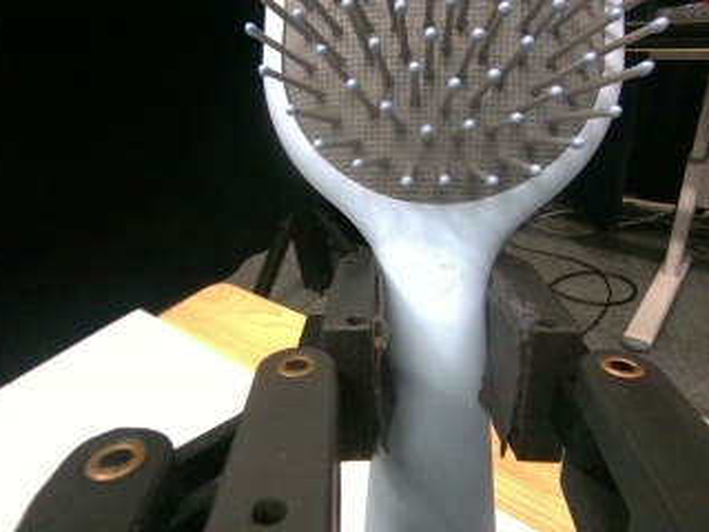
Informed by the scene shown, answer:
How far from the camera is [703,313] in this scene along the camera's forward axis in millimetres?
1306

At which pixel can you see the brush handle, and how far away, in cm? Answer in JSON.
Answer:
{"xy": [430, 366], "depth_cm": 9.1}

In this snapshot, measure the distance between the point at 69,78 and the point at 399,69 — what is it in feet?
3.839

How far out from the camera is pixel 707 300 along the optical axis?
134.9cm

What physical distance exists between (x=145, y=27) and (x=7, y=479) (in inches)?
41.57

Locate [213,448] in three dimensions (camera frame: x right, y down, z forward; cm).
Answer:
(-1.9, 2.5, 6.8)

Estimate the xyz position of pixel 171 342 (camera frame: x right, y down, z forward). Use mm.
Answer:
(-168, 71, 455)

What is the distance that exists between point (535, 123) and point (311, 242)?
1.386 meters

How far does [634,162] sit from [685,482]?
193.2 centimetres

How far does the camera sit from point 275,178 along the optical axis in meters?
1.518

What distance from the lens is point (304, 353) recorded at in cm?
7.3

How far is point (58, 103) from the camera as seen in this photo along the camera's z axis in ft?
3.349

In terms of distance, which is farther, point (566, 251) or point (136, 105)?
point (566, 251)

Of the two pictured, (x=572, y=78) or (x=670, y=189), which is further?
(x=670, y=189)

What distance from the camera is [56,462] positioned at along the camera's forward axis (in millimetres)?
353

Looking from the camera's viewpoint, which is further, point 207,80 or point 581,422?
point 207,80

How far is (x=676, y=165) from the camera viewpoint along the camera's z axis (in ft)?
5.226

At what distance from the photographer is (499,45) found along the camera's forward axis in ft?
0.268
